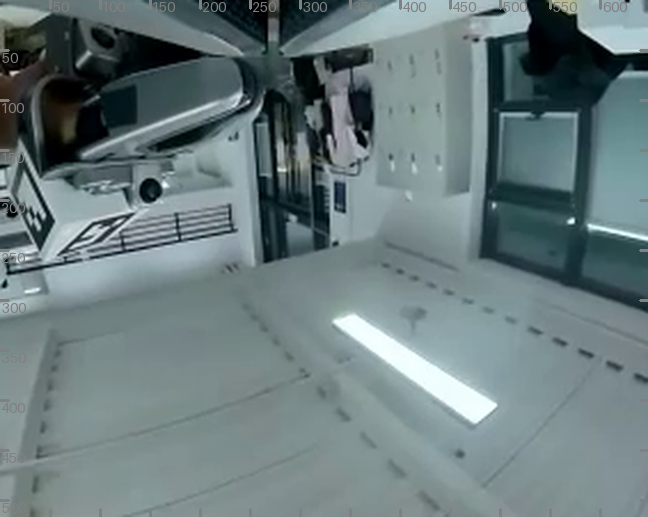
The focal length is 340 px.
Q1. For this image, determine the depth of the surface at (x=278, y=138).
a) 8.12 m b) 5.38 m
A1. b

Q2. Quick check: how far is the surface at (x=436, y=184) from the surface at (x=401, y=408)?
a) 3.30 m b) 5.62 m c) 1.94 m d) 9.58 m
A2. c

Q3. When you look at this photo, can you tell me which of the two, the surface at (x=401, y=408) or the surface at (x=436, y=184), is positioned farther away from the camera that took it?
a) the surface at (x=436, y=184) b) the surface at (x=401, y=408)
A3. a

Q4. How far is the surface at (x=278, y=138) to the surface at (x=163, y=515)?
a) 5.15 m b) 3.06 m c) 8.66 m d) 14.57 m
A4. a

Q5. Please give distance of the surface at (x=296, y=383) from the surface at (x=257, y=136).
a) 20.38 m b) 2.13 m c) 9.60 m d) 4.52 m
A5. d

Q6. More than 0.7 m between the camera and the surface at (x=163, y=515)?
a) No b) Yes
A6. b

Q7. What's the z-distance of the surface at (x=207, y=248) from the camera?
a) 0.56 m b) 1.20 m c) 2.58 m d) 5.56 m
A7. d

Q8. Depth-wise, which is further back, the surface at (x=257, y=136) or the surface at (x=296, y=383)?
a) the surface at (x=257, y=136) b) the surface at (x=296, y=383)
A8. a

